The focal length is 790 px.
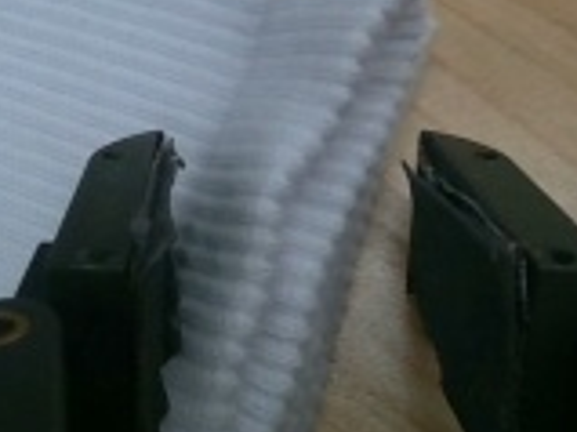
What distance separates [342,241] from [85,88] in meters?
0.046

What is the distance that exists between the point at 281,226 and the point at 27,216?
3.5 centimetres

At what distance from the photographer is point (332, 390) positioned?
0.112 metres

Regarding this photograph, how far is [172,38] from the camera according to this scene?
0.119 metres

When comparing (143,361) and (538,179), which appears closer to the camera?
(143,361)

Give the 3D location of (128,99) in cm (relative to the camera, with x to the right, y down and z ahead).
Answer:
(-2.2, -1.6, 10.8)

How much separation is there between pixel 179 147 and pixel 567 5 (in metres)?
0.068

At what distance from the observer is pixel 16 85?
4.95 inches

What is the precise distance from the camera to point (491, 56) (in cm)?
12.5

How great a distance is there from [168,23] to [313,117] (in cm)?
4.0

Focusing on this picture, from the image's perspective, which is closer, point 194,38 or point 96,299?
point 96,299

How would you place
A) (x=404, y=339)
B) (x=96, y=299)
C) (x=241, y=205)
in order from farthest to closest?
(x=404, y=339) → (x=241, y=205) → (x=96, y=299)

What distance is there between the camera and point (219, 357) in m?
0.089

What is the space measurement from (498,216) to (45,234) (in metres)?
0.056

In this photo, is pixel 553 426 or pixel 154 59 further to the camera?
pixel 154 59

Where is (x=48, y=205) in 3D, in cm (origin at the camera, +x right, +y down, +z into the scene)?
(-3.2, -0.1, 10.3)

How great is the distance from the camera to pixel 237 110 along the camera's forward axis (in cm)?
10.1

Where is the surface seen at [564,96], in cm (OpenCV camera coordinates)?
(4.2, -1.8, 12.2)

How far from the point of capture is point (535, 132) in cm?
12.1

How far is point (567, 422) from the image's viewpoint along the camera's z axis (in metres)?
0.076

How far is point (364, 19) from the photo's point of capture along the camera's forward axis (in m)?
0.099

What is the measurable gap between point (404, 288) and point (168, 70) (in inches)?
1.80

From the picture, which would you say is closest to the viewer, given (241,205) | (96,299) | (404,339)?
(96,299)
